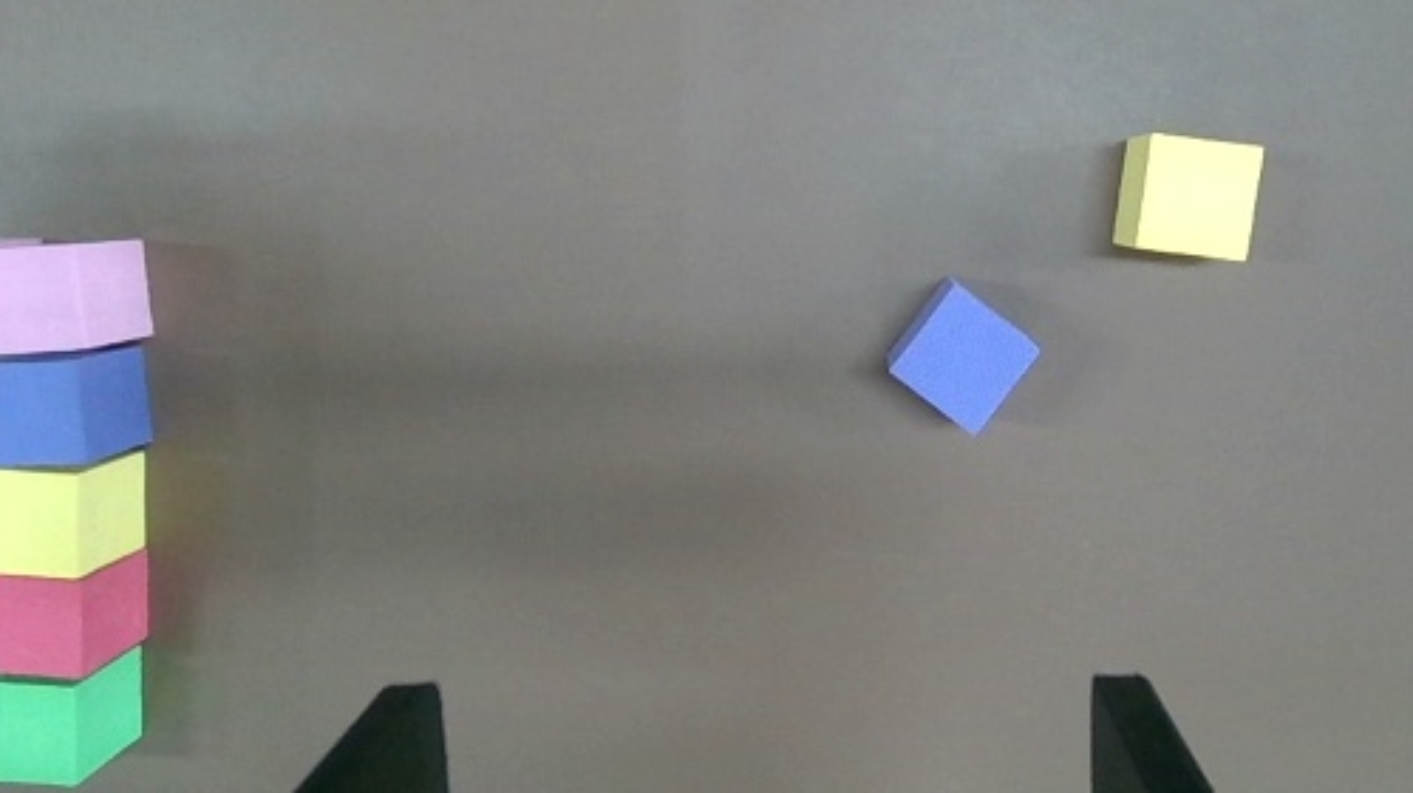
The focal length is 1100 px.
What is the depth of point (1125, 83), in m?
0.636
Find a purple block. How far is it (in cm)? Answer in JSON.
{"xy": [964, 352], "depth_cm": 59.5}
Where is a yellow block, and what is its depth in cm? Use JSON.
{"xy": [1185, 188], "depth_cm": 58.2}
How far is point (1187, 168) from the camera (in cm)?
58.0
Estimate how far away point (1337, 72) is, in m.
0.631
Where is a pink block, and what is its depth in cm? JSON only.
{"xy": [46, 627], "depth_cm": 62.6}
